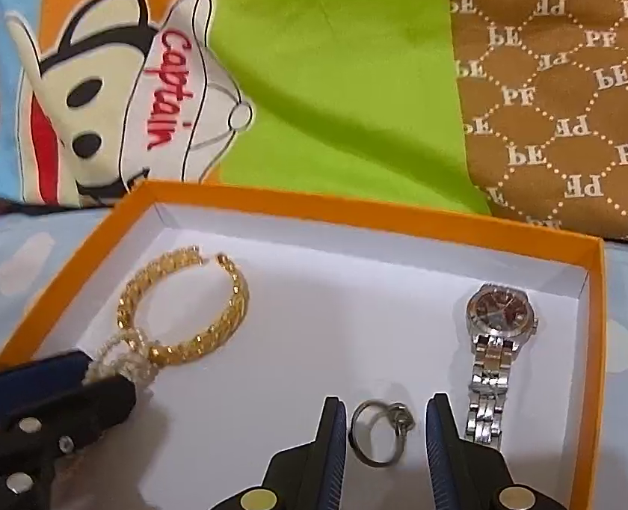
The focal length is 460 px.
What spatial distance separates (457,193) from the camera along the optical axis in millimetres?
217

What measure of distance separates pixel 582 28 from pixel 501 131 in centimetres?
8.1

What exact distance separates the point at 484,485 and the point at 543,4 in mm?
234

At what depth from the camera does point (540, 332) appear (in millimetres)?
144

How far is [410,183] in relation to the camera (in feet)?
0.762

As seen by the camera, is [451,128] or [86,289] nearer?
[86,289]

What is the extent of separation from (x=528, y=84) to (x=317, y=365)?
0.175 meters

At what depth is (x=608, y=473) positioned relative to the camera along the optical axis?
0.106m

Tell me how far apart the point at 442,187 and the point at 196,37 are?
0.175 m

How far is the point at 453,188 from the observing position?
217mm

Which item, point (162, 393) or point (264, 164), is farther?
point (264, 164)

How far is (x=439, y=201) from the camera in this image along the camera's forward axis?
225 mm

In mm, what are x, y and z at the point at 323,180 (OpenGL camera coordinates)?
(5, 41, -253)

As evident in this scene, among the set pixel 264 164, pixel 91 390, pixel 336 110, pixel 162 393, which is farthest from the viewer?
pixel 264 164

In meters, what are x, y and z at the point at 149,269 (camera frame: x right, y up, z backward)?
(-0.076, -0.005, -0.204)

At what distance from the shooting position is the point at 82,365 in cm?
16.4

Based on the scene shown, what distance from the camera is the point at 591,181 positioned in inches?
7.12

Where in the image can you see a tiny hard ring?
(356,436)
